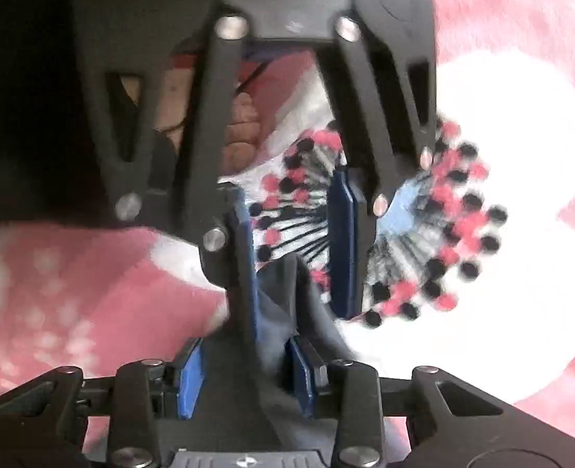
### I need to know which of the surface at column 204, row 75 and the surface at column 567, row 290 is farther from the camera.
the surface at column 567, row 290

### I need to know which of the surface at column 81, row 285 and the surface at column 571, row 330 is farther from the camera.
the surface at column 81, row 285

### I need to know which of the surface at column 426, row 126 and the surface at column 470, row 210 is farther from the camera.
the surface at column 470, row 210

### Tell me the distance between the camera and the surface at column 476, row 126. Roughly is fine. Say it as you would aloud.
one hundred eighty-four millimetres

### how far apart the surface at column 571, row 330 and the surface at column 476, row 126
Roughly is fine. Say it as you would aloud.
one hundred fifteen millimetres

